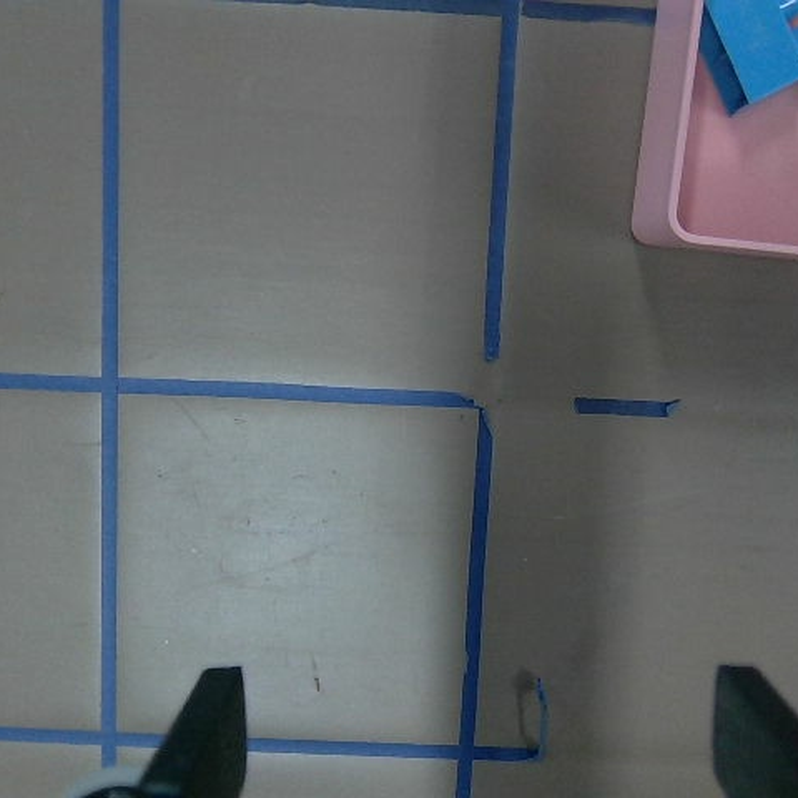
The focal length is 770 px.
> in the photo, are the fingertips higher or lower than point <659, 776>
In the photo, the fingertips appear higher than point <659, 776>.
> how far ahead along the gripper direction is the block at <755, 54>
30.3 cm.
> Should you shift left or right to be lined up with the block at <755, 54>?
I'm going with right.
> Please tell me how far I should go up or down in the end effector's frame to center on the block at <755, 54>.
Go 22.2 cm up.
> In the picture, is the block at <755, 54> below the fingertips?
No.
